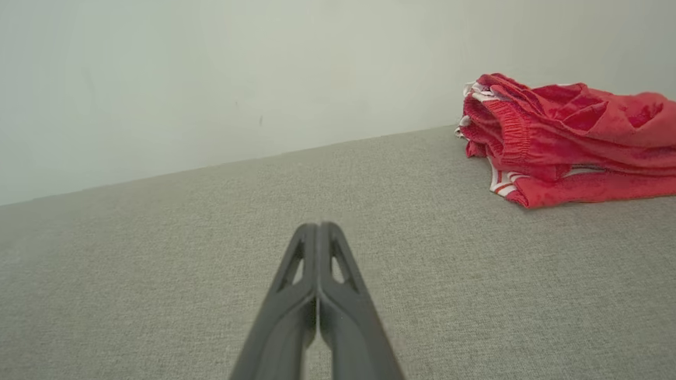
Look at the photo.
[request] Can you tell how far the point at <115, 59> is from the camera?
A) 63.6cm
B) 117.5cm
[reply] A
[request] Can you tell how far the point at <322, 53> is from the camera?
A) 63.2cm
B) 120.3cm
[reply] A
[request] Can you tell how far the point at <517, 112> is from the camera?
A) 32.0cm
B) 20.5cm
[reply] A
